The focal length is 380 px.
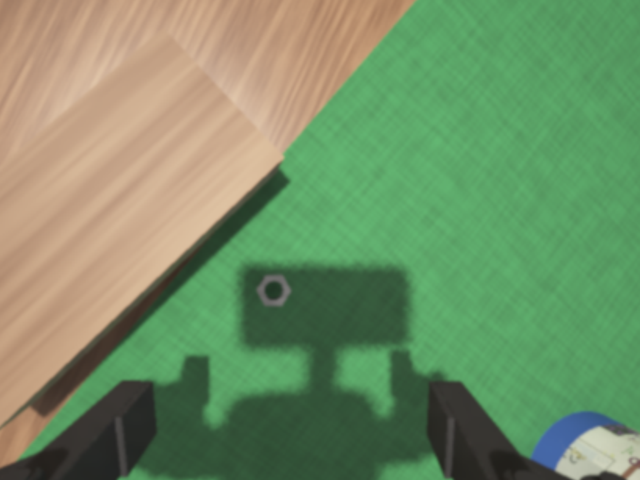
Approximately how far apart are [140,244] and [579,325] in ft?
0.717

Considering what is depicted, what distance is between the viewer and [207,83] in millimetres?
133

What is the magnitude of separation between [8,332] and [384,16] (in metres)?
0.196

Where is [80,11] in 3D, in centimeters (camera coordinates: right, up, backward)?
(-9.6, 9.2, -15.3)

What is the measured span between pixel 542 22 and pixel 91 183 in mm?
222

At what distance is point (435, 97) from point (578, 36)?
3.49 inches

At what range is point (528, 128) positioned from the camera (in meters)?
0.193

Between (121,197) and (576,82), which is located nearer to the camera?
(121,197)

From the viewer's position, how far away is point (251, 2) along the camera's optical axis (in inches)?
6.53

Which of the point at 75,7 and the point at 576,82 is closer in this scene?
the point at 75,7

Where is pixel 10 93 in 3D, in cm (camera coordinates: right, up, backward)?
(-12.1, 5.7, -14.8)

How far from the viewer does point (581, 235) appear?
0.657 ft

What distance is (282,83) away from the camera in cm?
16.9

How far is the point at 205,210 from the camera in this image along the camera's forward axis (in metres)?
0.133

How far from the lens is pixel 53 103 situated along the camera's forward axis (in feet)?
0.496

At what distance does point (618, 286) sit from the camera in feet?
0.674

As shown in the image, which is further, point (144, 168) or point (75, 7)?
point (75, 7)
